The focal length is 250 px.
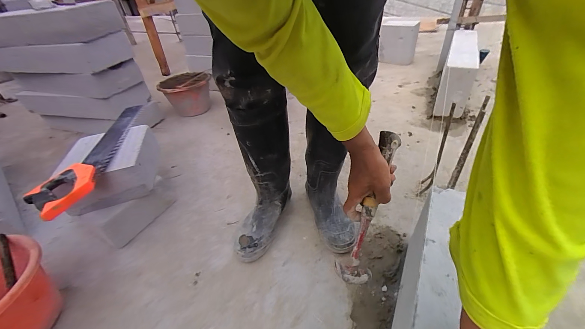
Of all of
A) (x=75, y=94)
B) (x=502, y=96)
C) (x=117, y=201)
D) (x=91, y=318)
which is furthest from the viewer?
(x=75, y=94)

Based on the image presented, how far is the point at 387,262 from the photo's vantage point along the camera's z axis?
0.57 meters

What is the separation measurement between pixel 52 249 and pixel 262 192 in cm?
58.3

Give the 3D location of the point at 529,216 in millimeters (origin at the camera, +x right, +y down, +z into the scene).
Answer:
(144, 31, 155)

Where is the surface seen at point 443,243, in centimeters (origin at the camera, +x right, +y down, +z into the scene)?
(22.3, 11.6, 37.4)

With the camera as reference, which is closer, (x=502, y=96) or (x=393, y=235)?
(x=502, y=96)

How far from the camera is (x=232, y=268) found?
603 mm

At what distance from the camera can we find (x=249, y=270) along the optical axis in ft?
1.95

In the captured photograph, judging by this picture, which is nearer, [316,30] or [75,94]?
[316,30]

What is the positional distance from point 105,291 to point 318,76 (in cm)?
69.4

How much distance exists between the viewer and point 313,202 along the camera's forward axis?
25.53 inches

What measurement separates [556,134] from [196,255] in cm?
68.1

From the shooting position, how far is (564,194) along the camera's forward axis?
5.55 inches

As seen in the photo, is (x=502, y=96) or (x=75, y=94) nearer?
(x=502, y=96)

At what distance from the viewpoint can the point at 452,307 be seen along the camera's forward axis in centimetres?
30.5

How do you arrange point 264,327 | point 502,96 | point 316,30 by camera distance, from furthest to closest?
point 264,327, point 316,30, point 502,96

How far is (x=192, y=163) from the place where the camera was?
961 millimetres

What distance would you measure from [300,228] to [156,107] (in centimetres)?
95.2

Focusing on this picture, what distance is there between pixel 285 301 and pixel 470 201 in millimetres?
449

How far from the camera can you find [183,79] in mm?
1313

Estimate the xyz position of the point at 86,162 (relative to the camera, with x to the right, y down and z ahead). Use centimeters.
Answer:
(-49.8, -0.6, 61.5)

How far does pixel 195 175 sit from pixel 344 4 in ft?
2.41

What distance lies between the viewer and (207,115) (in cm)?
121.9
